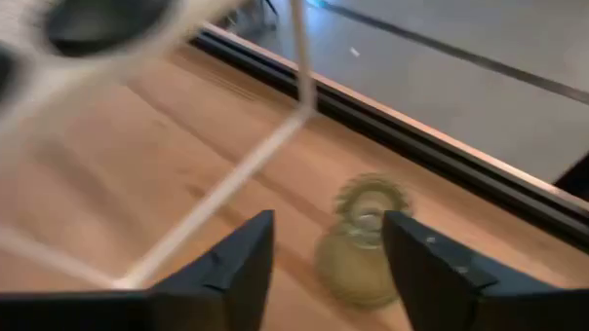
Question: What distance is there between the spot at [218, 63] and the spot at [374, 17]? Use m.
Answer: It's about 1.691 m.

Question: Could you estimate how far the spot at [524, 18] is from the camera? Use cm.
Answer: 165.1 cm, roughly.

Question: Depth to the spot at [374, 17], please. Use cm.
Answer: Close to 180.3 cm.

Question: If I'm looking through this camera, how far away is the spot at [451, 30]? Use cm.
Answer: Maybe 166.2 cm.

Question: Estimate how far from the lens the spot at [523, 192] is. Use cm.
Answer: Depth: 23.3 cm.

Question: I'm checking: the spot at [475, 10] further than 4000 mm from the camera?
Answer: No

